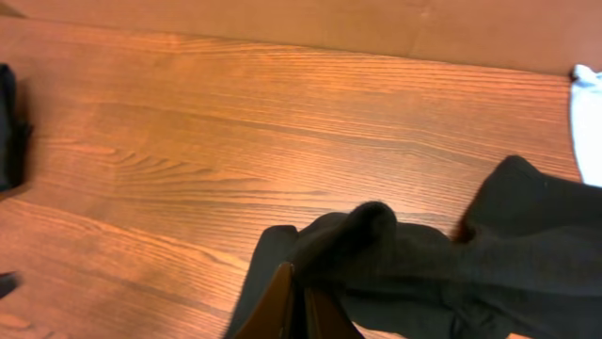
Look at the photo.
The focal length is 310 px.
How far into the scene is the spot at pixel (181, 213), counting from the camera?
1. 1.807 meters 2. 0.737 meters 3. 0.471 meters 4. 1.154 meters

3

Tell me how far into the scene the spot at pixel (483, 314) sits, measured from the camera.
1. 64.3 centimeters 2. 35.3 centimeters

2

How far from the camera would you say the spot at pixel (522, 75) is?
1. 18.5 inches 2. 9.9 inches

1

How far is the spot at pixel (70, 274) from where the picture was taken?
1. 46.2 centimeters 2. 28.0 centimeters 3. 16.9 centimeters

1

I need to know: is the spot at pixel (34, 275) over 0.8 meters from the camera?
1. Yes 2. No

2

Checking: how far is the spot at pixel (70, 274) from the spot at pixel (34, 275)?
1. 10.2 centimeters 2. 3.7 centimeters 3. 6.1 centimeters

3

